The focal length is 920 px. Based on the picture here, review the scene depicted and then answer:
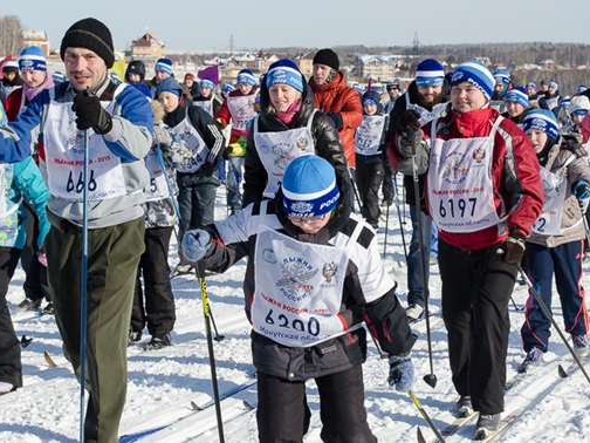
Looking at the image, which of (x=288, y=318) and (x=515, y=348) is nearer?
(x=288, y=318)

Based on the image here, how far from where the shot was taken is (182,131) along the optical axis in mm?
8796

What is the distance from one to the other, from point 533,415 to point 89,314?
258cm

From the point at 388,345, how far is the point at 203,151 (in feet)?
18.0

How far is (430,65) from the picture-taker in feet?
24.6

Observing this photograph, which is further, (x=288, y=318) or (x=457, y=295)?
(x=457, y=295)

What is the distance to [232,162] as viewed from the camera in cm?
1340

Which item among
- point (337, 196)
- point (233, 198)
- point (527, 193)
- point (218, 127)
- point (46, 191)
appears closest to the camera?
point (337, 196)

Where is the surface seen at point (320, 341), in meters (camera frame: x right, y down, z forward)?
(0.11, 0.52, 3.97)

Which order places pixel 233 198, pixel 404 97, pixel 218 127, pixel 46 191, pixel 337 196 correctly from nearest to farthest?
pixel 337 196
pixel 46 191
pixel 404 97
pixel 218 127
pixel 233 198

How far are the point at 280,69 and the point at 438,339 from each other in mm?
2673

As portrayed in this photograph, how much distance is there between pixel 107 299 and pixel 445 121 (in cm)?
212

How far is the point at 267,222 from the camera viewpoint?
399 centimetres

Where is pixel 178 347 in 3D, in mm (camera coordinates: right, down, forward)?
(-884, 958, 7087)

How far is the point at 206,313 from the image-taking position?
13.8 ft

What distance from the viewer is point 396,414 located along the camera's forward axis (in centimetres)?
540

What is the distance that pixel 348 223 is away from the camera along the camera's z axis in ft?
13.0

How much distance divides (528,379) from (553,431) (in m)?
1.12

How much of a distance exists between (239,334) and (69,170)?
311cm

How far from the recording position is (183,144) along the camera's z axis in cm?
829

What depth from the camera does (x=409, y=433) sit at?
16.6ft

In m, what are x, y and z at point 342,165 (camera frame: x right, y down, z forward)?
(0.31, -0.36, 6.04)
